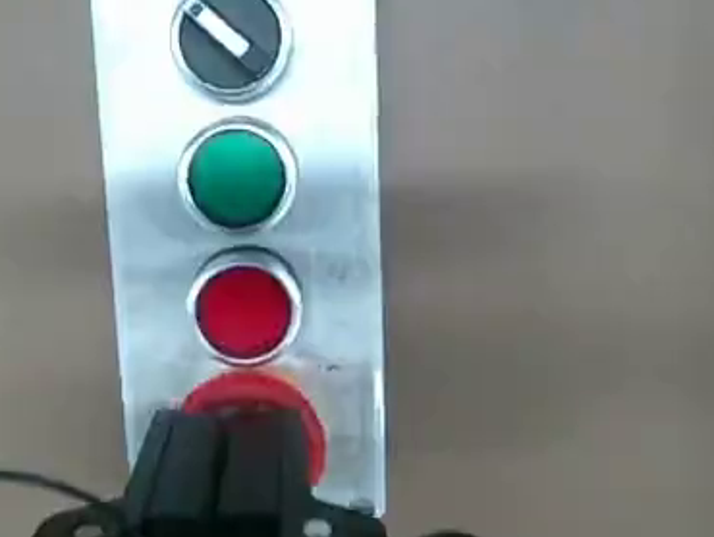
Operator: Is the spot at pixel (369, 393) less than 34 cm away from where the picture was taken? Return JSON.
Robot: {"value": true}
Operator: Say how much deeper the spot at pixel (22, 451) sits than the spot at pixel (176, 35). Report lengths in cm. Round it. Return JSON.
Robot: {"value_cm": 11}
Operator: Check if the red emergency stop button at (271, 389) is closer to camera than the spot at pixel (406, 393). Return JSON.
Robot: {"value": true}
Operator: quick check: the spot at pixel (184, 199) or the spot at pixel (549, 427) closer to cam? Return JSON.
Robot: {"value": "spot at pixel (184, 199)"}
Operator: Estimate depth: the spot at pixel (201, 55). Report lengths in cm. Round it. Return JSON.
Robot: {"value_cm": 17}
